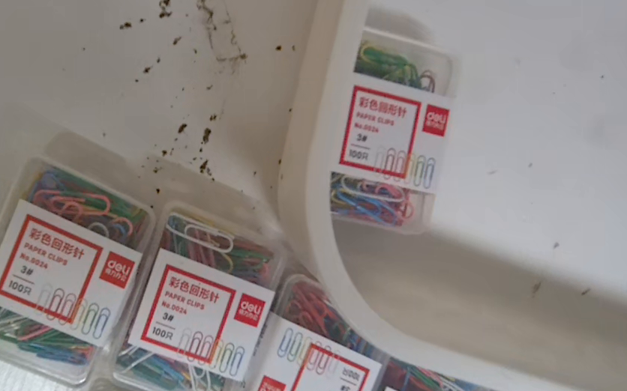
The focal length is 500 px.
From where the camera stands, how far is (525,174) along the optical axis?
0.26 m

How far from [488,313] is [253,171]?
127mm

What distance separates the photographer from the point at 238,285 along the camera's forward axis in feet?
0.60

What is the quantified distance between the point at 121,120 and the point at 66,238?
0.05m

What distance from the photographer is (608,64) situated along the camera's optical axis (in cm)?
27.4

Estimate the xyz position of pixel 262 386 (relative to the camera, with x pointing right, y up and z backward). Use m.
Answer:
(-0.020, -0.069, -0.189)

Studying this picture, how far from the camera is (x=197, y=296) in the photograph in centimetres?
17.9

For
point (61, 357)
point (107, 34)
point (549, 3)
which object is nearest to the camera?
point (61, 357)

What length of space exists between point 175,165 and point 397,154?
8.6 cm

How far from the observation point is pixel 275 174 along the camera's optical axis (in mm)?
217

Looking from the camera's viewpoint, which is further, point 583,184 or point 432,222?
point 583,184

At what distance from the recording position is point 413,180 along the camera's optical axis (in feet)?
0.69

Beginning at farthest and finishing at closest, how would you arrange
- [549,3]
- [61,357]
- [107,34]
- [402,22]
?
1. [549,3]
2. [402,22]
3. [107,34]
4. [61,357]

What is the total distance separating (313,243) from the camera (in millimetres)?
146

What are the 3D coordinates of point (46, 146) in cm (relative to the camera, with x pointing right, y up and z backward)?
(-10.3, 1.8, -17.9)

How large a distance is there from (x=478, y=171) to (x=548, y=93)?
0.05 m

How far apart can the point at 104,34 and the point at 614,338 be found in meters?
0.27

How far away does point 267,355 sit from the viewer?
0.623 ft

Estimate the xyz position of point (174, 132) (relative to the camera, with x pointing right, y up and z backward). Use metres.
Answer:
(-0.057, 0.024, -0.199)

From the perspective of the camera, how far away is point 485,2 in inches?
9.81

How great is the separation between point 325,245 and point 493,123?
0.441ft

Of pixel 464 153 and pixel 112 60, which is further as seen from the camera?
pixel 464 153

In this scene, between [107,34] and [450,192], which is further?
[450,192]
